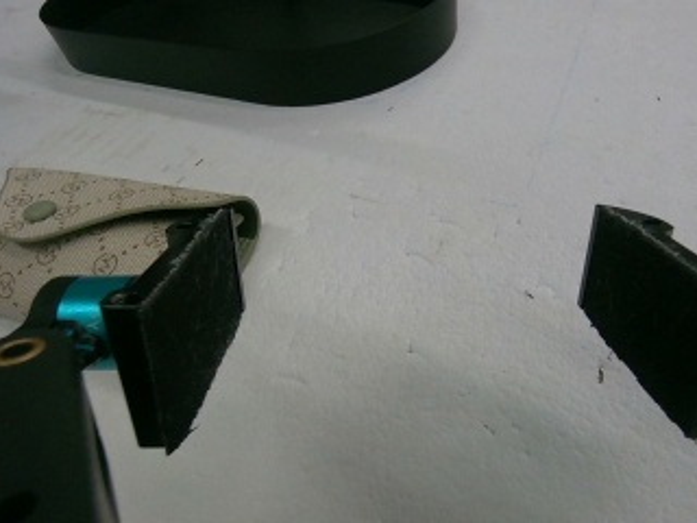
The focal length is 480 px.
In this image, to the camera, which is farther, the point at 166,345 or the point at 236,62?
the point at 236,62

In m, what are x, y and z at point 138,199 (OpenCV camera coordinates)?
(-0.072, -0.021, 0.166)

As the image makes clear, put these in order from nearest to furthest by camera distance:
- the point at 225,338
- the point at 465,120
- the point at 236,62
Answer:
1. the point at 225,338
2. the point at 465,120
3. the point at 236,62

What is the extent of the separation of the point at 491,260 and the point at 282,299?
0.071 metres

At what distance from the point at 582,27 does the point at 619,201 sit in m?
0.141

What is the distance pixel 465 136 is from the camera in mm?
203

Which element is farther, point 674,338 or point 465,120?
point 465,120

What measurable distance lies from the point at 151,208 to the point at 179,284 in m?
0.086

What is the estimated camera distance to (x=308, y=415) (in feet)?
0.431

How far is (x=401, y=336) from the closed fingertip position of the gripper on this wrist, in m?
0.035

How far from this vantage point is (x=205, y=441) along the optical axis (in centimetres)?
13.2

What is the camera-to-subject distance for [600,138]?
186mm

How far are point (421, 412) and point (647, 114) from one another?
0.529 feet

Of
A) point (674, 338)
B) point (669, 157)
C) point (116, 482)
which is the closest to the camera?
point (674, 338)

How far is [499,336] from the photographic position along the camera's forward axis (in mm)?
136

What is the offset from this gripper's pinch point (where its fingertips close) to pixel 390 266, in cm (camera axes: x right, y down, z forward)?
(0.0, -0.5, 5.0)

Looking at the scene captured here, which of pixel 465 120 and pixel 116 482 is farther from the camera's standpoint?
pixel 465 120

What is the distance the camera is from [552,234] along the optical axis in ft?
0.518

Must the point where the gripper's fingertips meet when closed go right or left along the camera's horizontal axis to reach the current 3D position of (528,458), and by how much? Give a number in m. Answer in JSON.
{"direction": "right", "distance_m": 0.029}

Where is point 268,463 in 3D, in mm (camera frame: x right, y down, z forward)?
(-21, 53, 125)

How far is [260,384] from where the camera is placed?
0.141m

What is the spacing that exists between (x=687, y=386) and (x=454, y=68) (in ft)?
0.687

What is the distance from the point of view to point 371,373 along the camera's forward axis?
136mm

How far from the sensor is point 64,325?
7.7cm

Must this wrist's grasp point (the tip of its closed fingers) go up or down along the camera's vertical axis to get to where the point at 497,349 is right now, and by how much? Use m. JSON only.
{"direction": "down", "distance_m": 0.019}

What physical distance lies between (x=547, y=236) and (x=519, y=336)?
0.137 ft

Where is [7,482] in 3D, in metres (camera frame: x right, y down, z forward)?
(-0.033, 0.022, 0.048)
